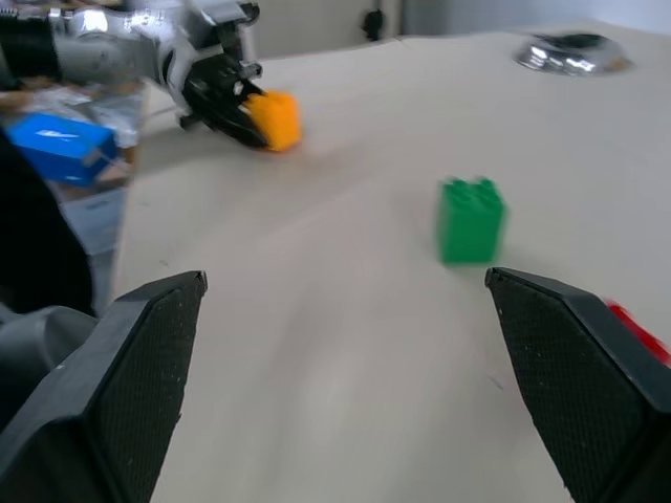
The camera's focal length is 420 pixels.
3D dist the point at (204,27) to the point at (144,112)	6.5 in.
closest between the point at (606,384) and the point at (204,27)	The point at (606,384).
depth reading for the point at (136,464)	2.5 in.
